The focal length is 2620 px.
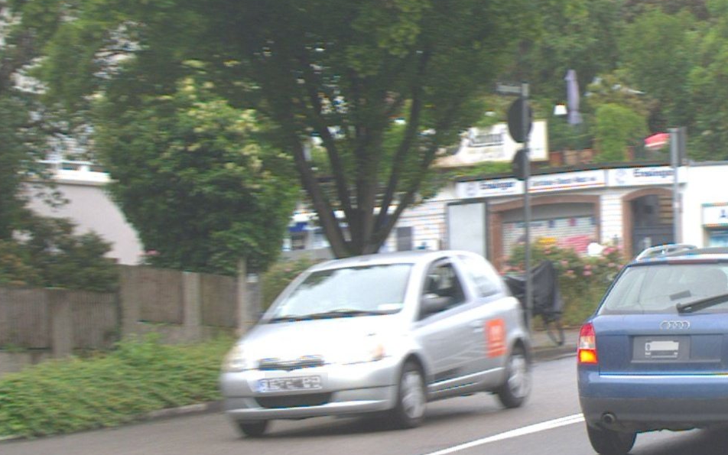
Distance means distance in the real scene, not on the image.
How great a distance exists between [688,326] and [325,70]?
1575 cm

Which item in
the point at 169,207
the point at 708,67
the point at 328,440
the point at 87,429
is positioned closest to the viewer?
the point at 328,440

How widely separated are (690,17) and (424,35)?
3808 cm

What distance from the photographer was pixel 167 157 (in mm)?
42253

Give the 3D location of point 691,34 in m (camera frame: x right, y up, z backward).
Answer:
(8.40, 4.91, -67.22)

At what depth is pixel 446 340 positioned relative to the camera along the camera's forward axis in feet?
72.9

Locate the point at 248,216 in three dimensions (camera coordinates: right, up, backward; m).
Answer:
(-1.84, 0.18, -41.89)

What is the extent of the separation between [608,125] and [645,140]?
127cm

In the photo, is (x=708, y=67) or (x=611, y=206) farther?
(x=708, y=67)

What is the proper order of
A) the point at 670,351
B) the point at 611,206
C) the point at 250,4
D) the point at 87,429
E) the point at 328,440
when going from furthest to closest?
the point at 611,206 → the point at 250,4 → the point at 87,429 → the point at 328,440 → the point at 670,351

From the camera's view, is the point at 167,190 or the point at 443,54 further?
the point at 167,190

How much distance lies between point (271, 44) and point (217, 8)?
2607 millimetres

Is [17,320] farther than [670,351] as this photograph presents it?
Yes

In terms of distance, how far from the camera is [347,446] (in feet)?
68.3

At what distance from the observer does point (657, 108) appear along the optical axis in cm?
6306

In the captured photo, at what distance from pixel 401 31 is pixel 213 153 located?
9.97m

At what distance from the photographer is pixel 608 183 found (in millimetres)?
62104

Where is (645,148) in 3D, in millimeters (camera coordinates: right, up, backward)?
(6648, 1852, -61923)

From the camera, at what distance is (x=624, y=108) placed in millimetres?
62150

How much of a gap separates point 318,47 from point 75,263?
601cm

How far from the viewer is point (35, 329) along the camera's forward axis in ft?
108

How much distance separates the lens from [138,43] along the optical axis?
33048 millimetres

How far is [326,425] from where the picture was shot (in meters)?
23.3
